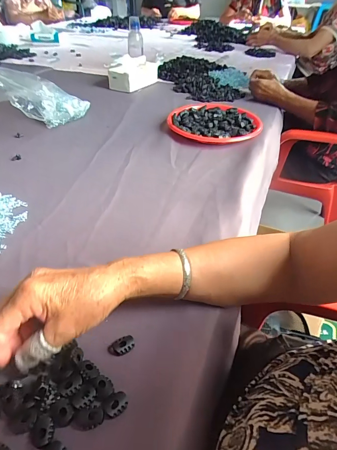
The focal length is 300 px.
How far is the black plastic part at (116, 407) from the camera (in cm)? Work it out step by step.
Opposite edges: (114, 392), (114, 418)
True size ≈ 2.4 cm
Size in the image = 418 − 392 = 26 px
Distance from the camera = focal length × true size / size in the image = 300 × 2.4 / 26 = 27.7 cm
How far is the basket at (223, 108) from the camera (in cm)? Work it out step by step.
Opposite edges: (166, 123), (263, 123)
True size ≈ 24.2 cm
Size in the image = 263 − 166 = 97 px
Distance from the camera = focal length × true size / size in the image = 300 × 24.2 / 97 = 74.8 cm
